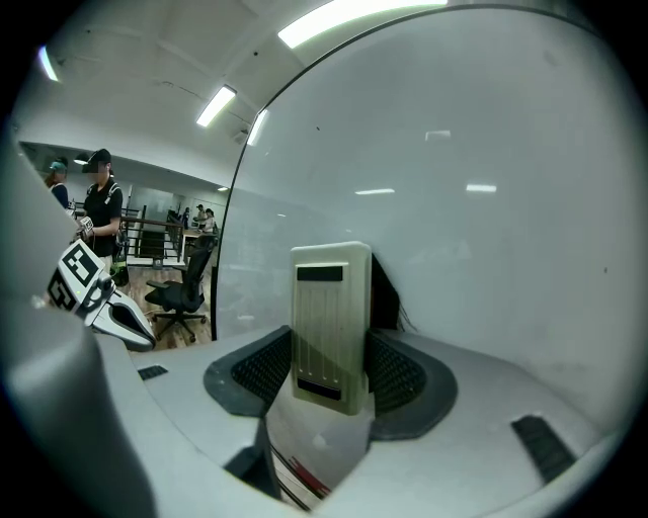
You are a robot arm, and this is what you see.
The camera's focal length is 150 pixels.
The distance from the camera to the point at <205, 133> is 2.56 m.
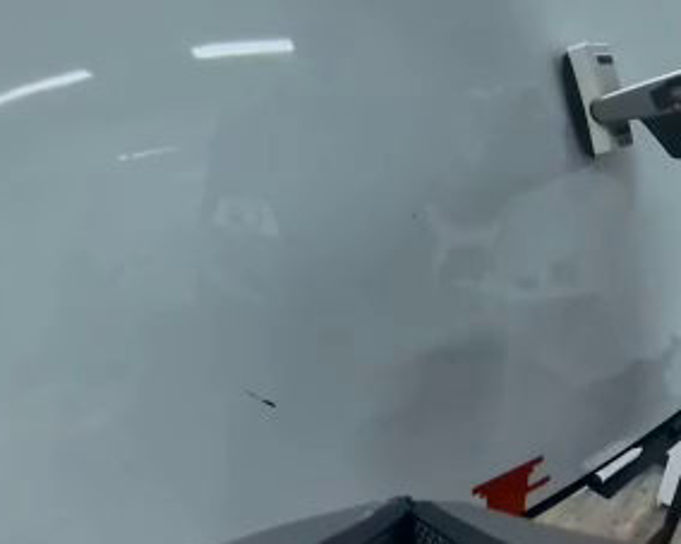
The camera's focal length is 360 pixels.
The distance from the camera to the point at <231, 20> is 0.22 m.
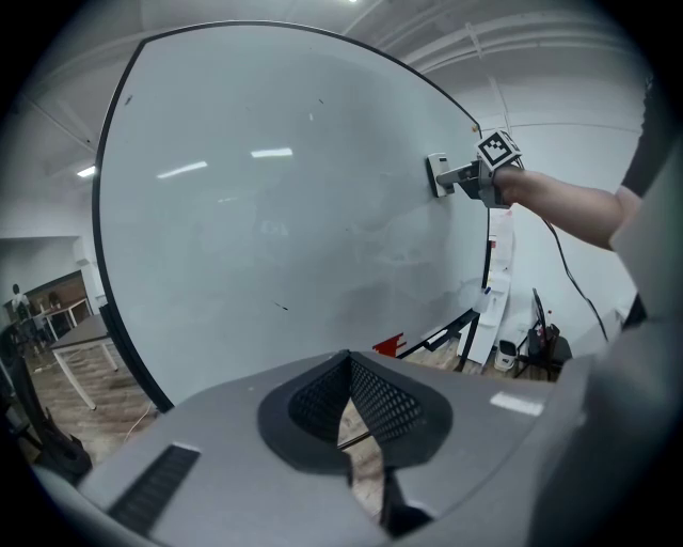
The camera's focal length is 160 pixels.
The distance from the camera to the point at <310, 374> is 0.08 m.
